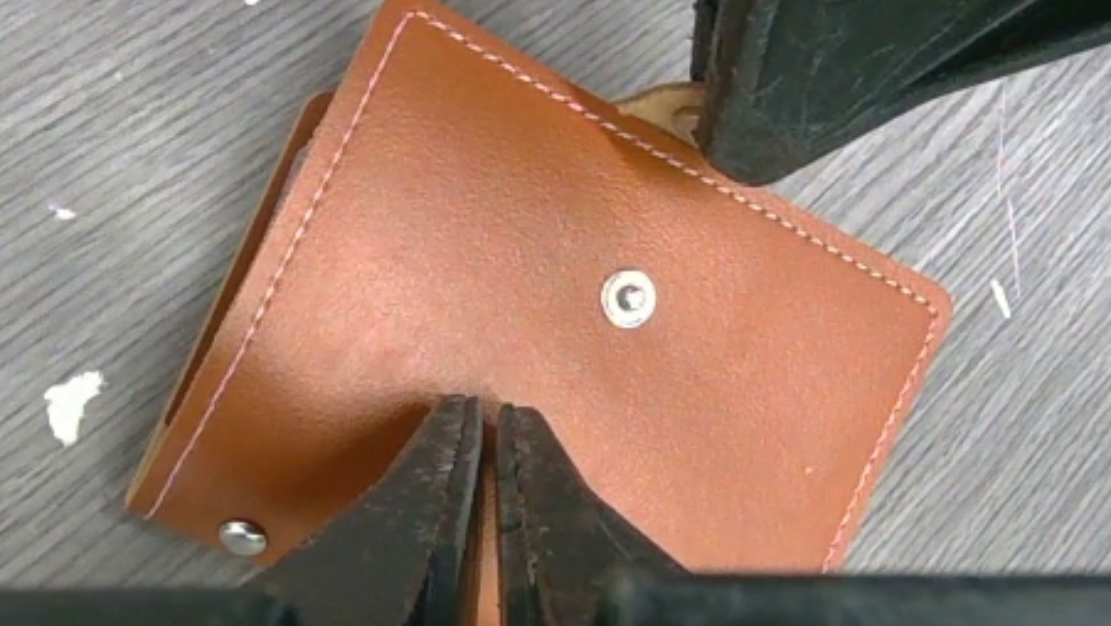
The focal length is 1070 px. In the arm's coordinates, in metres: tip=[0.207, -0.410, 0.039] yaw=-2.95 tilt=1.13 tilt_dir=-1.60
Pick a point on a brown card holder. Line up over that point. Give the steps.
Brown card holder: at (484, 193)
Where the gripper would land: (427, 439)
Offset right in the image ~ -0.002 m
Offset up in the image ~ 0.033 m
Image right, in the arm's axes = (cos(yaw), sin(yaw)) = (cos(-2.95), sin(-2.95)) = (-0.982, -0.190)
Image up, in the arm's axes = (-sin(yaw), cos(yaw)) = (0.190, -0.982)
Move = offset right * image right + offset up * image up = -0.002 * (-0.982, -0.190) + 0.033 * (0.190, -0.982) = (0.008, -0.032) m
New position = tip + move = (0.207, -0.410) + (0.008, -0.032) = (0.215, -0.442) m
Length of the move = sqrt(0.008**2 + (-0.032)**2) = 0.033 m
Already lined up (within 0.02 m)? 0.033 >= 0.02, so no
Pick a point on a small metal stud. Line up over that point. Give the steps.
Small metal stud: at (245, 540)
Where the gripper would land: (427, 439)
Offset right in the image ~ -0.031 m
Offset up in the image ~ -0.015 m
Image right, in the arm's axes = (cos(yaw), sin(yaw)) = (cos(-2.95), sin(-2.95)) = (-0.982, -0.190)
Image up, in the arm's axes = (-sin(yaw), cos(yaw)) = (0.190, -0.982)
Move = offset right * image right + offset up * image up = -0.031 * (-0.982, -0.190) + (-0.015) * (0.190, -0.982) = (0.028, 0.021) m
New position = tip + move = (0.207, -0.410) + (0.028, 0.021) = (0.235, -0.389) m
Length of the move = sqrt(0.028**2 + 0.021**2) = 0.035 m
Already lined up (within 0.02 m)? 0.035 >= 0.02, so no
